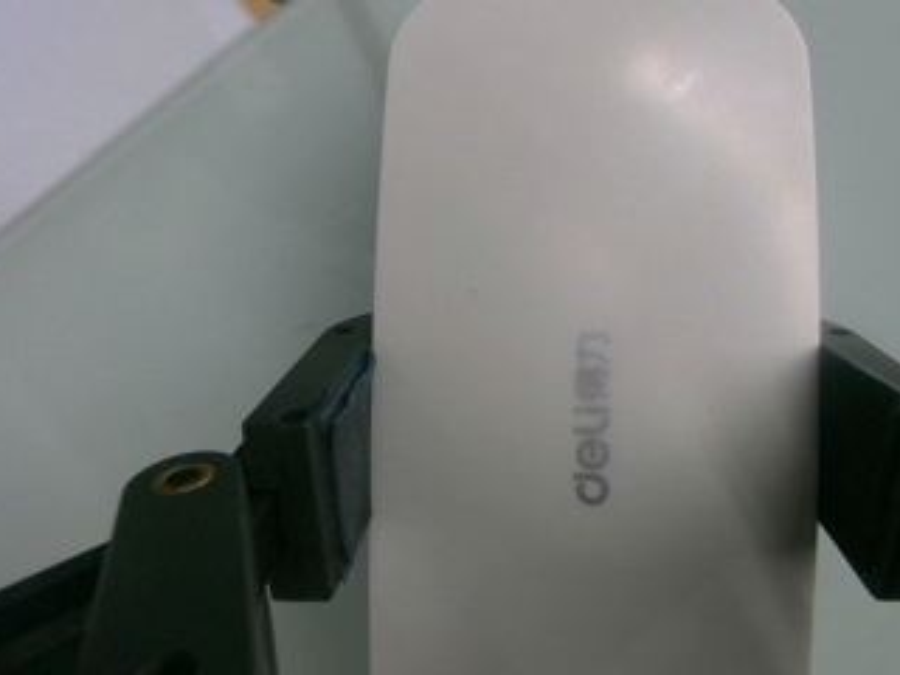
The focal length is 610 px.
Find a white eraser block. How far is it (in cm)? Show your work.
Position in the image: (597, 327)
Opposite edges: (375, 337), (817, 337)
Apparent size = 817 − 375 = 442 px
Real size ≈ 6.3 cm
Depth = focal length × real size / apparent size = 610 × 6.3 / 442 = 8.7 cm
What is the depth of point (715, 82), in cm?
9.0
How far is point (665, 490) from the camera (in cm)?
8.5
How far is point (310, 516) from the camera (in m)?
0.071
